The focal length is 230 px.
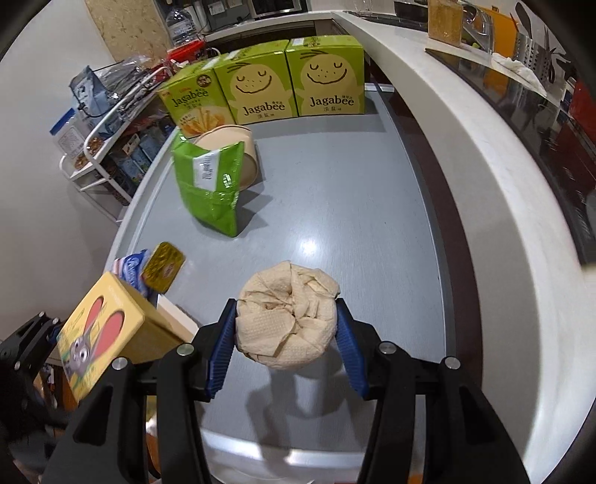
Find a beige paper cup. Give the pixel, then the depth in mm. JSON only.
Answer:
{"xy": [249, 162], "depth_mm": 231}

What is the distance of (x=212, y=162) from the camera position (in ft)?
0.614

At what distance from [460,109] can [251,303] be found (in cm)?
17.2

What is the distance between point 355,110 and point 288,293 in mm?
306

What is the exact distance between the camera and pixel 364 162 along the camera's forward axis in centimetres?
24.2

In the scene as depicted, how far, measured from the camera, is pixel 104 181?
0.442m

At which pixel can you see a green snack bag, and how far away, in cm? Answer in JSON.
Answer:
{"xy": [209, 186], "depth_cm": 19.7}

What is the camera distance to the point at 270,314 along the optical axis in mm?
103

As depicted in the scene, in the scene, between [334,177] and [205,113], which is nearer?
[334,177]

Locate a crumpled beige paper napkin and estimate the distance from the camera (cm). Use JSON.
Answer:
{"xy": [287, 317], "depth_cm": 10.3}

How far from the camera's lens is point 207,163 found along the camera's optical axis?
18.7 cm

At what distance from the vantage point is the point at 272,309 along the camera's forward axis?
0.105 meters

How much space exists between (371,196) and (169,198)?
260 mm

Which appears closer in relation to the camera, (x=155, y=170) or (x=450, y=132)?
(x=450, y=132)

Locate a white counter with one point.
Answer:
[484, 186]

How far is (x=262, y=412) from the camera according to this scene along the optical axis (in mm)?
148

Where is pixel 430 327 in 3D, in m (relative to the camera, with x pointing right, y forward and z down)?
(0.116, 0.151, 0.062)

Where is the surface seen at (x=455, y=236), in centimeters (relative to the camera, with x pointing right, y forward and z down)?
(16.2, 17.8, -1.4)

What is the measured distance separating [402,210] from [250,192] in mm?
165

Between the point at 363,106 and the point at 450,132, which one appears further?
the point at 363,106

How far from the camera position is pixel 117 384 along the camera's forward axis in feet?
0.163
